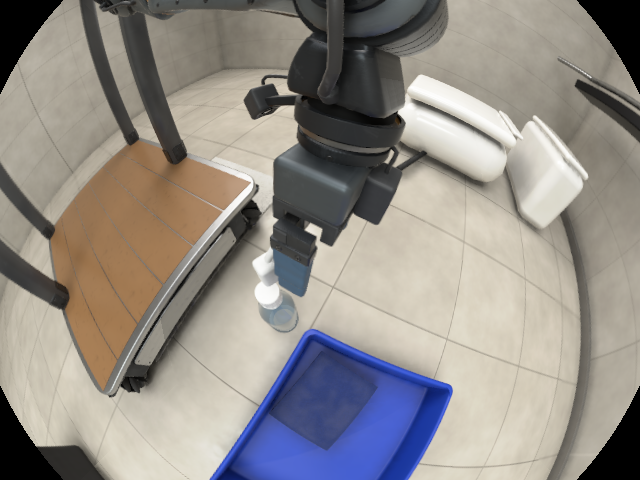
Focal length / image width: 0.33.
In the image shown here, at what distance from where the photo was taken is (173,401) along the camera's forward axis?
0.933 ft

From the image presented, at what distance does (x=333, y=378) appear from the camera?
0.325m

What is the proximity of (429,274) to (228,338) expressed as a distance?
49.0 cm

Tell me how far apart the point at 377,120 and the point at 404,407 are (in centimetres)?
47.6

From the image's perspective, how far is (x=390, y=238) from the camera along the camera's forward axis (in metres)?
0.528

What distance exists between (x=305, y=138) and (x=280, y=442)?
477 millimetres

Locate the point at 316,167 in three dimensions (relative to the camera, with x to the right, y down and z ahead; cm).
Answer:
(-0.2, -3.9, 10.9)

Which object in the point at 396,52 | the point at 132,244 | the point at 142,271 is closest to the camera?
the point at 396,52

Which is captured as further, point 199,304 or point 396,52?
point 199,304

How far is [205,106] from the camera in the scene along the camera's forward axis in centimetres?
98.3

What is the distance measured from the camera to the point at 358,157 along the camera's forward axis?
0.109 m

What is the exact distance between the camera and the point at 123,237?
33.4 cm

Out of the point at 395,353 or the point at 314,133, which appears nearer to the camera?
the point at 314,133

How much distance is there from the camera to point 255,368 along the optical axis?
35.3 cm

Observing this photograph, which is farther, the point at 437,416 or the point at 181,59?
the point at 181,59

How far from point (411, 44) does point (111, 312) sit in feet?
1.740

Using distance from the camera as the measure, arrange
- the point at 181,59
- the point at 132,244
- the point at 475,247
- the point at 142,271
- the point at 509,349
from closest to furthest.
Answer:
the point at 142,271, the point at 132,244, the point at 509,349, the point at 475,247, the point at 181,59

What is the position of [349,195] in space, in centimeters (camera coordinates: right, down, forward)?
(1.5, -2.3, 10.6)

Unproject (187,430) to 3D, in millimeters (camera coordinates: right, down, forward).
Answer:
(-281, 405, 253)

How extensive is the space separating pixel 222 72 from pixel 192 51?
1.380 feet

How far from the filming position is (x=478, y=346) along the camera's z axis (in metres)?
0.374

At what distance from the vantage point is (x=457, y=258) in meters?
0.505

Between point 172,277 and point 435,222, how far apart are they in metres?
0.666
